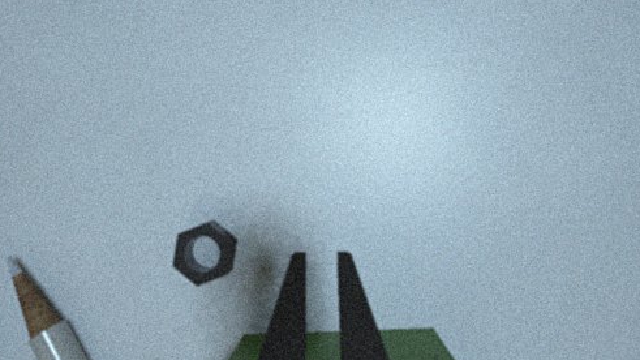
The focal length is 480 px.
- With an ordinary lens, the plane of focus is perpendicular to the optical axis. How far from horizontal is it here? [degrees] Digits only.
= 2
